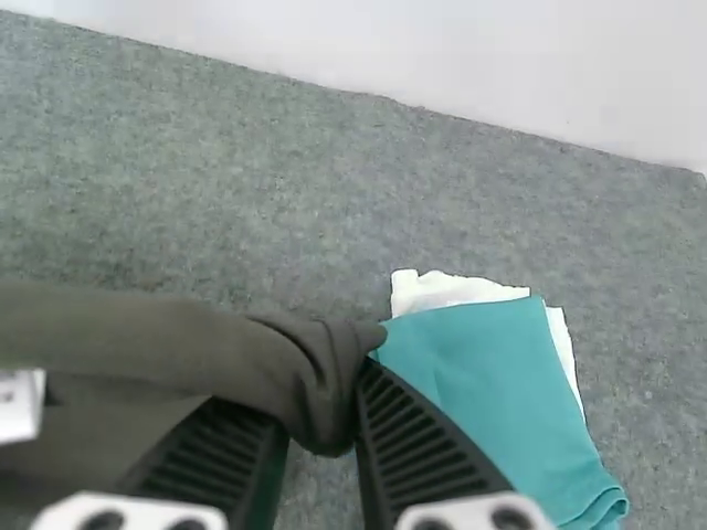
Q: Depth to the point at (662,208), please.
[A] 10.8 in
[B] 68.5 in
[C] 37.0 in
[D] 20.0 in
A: D
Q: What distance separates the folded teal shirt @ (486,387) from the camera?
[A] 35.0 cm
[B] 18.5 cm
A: A
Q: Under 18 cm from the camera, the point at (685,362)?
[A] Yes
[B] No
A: B
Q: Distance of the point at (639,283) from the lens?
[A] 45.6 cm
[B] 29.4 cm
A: A
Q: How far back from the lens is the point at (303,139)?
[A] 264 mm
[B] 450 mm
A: B
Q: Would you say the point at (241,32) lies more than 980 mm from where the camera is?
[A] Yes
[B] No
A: B
